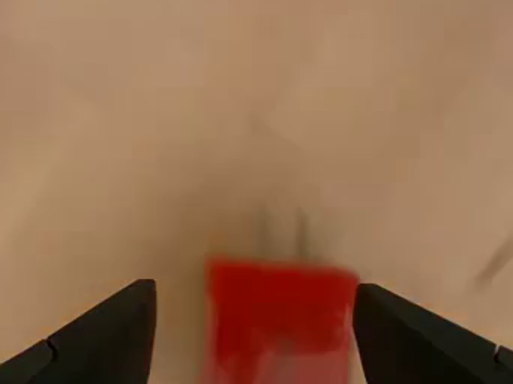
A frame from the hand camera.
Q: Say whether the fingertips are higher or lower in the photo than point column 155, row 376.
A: higher
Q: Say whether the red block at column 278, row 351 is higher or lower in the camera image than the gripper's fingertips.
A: lower
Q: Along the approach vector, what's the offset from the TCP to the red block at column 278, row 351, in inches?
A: 0.9 in
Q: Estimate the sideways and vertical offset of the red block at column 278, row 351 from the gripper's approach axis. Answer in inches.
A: right 0.4 in, down 1.1 in
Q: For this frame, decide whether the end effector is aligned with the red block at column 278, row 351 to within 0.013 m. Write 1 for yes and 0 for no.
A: 0
